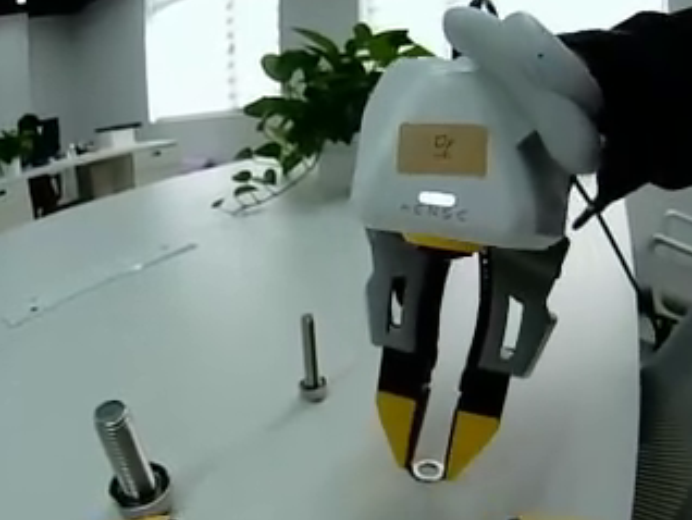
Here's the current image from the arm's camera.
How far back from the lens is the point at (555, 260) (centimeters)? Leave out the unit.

17.2

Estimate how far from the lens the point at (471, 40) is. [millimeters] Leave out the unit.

115

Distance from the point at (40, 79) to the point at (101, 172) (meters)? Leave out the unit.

2.635

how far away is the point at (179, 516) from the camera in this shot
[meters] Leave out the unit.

0.201

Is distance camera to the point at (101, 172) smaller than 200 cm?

No.

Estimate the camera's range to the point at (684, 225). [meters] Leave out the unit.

1.500

